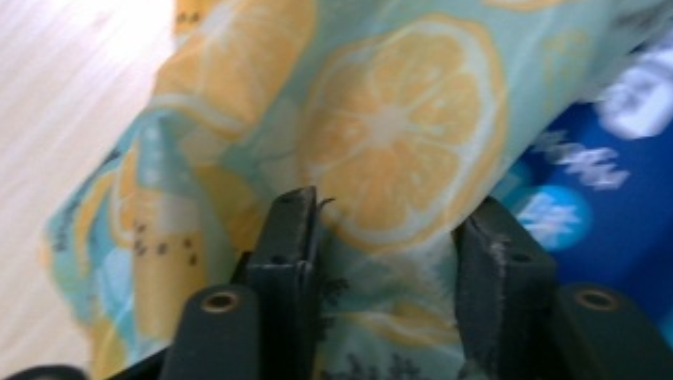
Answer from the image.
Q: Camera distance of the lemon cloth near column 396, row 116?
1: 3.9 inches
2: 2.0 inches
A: 1
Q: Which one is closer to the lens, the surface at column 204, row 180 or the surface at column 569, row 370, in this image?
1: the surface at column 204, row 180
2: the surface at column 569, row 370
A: 2
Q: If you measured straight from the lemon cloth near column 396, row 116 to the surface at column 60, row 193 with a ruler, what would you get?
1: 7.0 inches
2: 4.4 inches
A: 1
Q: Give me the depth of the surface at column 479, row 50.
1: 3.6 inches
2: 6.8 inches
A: 1
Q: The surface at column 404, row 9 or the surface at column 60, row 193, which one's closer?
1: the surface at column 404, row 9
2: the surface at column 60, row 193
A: 1
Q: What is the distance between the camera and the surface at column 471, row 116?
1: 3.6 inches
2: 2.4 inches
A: 1
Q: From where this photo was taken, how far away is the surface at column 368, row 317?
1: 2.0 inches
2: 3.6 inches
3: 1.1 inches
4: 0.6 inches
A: 2
